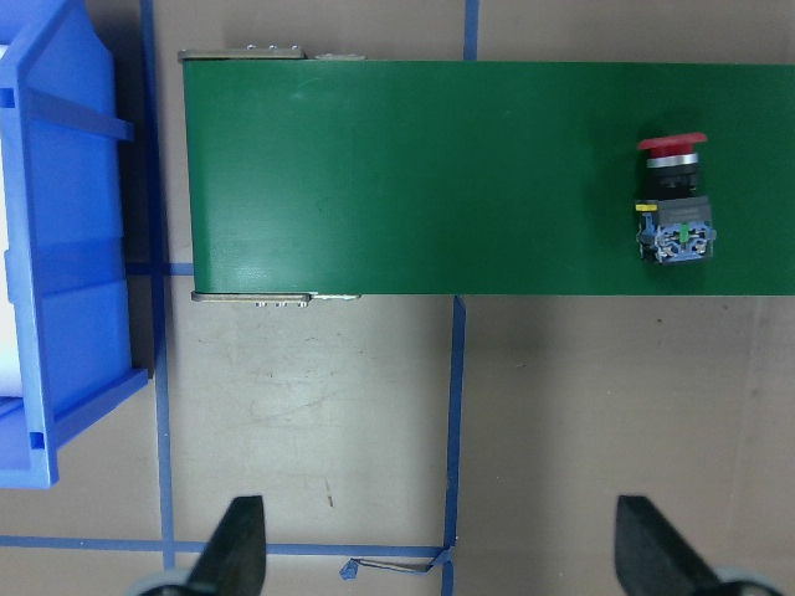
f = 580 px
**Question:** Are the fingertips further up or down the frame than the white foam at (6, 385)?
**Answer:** The fingertips are further down in the frame.

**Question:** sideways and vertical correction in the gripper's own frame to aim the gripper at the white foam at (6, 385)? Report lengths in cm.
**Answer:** The in-plane displacement from the gripper axis to the white foam at (6, 385) amounts to 31.6 centimetres left and 3.9 centimetres down.

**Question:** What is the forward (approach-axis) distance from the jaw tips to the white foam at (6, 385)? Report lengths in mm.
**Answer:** The forward distance from the fingertips along the tool axis to the white foam at (6, 385) is 274 millimetres.

